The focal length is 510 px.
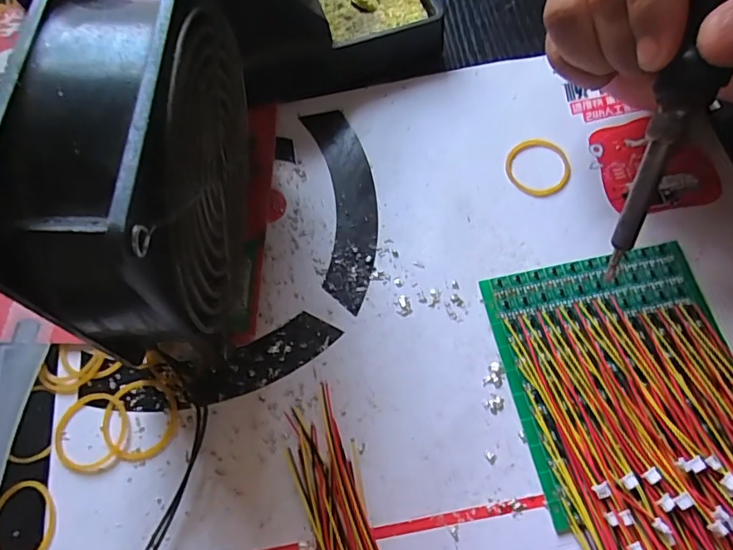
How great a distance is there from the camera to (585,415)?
209mm

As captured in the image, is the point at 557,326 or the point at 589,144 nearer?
the point at 557,326

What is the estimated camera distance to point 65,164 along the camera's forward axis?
0.426 ft

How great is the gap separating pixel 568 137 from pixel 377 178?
0.329 ft

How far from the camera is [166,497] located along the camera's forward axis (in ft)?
0.67

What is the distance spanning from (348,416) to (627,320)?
4.96 inches

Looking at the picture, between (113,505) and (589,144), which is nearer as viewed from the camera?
(113,505)

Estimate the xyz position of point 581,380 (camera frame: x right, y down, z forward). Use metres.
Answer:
(0.088, 0.043, 0.214)

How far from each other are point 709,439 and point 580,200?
11.2 centimetres

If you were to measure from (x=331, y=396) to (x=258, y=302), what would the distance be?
0.179ft

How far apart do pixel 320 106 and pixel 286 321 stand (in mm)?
121

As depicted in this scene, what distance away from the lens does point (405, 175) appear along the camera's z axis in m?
0.26

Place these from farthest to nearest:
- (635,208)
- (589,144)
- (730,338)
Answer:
(589,144) → (730,338) → (635,208)

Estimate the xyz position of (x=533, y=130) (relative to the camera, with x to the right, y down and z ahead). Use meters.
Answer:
(0.087, -0.075, 0.262)

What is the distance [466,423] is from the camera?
0.21 m

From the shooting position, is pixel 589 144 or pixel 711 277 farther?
pixel 589 144

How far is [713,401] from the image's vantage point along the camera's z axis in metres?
0.21

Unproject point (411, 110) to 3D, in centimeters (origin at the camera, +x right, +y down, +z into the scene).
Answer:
(2.4, -8.8, 26.9)

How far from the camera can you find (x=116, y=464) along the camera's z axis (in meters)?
0.21

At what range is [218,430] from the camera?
0.21 meters

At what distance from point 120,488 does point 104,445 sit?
0.060 ft

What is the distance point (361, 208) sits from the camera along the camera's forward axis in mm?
251

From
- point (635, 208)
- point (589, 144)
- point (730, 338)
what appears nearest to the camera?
point (635, 208)
